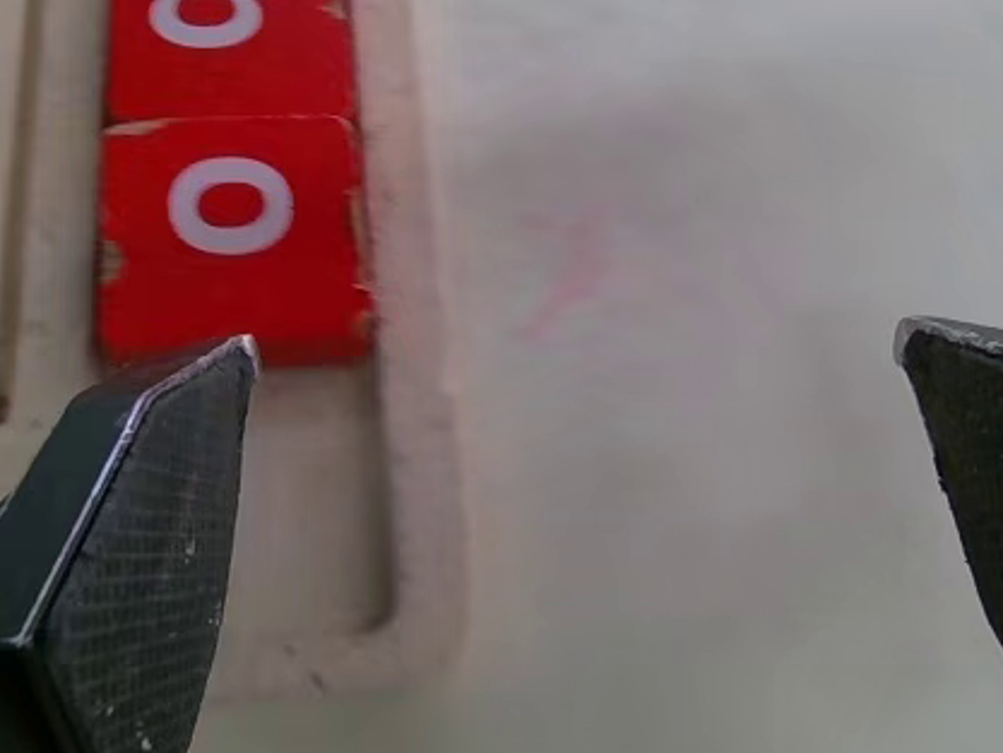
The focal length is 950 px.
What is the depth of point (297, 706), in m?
0.101
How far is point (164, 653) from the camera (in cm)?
7.2
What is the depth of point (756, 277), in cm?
13.4
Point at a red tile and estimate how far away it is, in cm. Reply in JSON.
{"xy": [227, 215], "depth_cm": 11.5}
